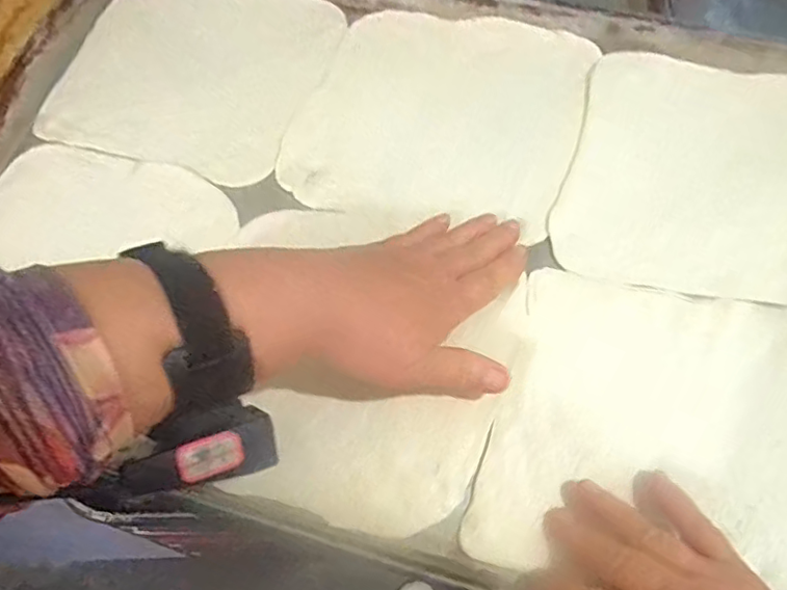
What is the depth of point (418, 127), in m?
0.43
